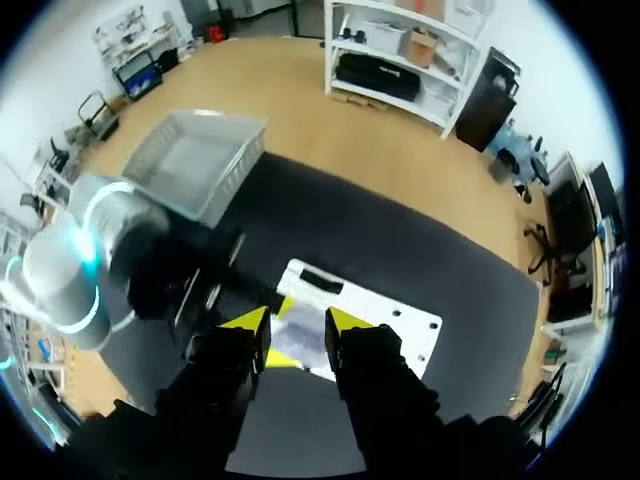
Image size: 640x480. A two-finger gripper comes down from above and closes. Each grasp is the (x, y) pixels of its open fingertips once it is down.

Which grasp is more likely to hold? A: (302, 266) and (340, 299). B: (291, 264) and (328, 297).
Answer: A

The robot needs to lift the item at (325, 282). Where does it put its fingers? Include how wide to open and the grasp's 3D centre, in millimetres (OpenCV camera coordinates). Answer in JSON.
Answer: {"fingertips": [[315, 294], [325, 272]], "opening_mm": 40, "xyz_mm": [22, 80, 332]}

